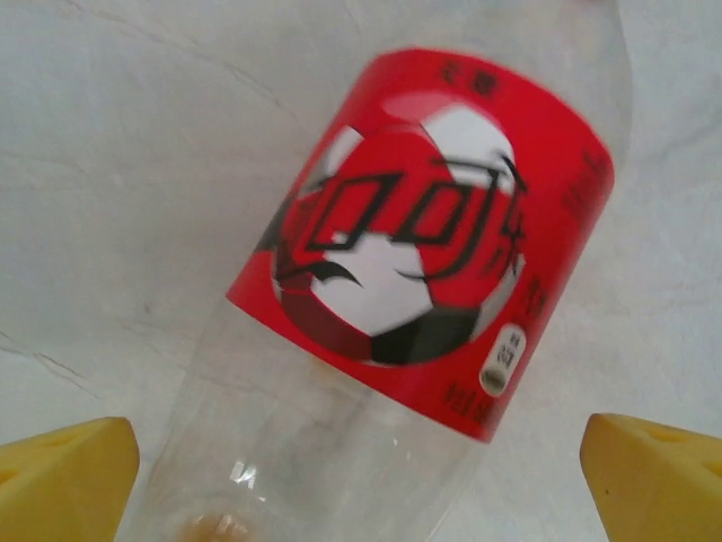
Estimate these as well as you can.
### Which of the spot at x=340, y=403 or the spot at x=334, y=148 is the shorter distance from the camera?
The spot at x=334, y=148

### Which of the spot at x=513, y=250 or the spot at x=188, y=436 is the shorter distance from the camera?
The spot at x=513, y=250

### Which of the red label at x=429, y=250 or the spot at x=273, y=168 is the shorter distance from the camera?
The red label at x=429, y=250

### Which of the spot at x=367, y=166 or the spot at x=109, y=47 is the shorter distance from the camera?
The spot at x=367, y=166

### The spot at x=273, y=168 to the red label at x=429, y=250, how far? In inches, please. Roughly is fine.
3 in

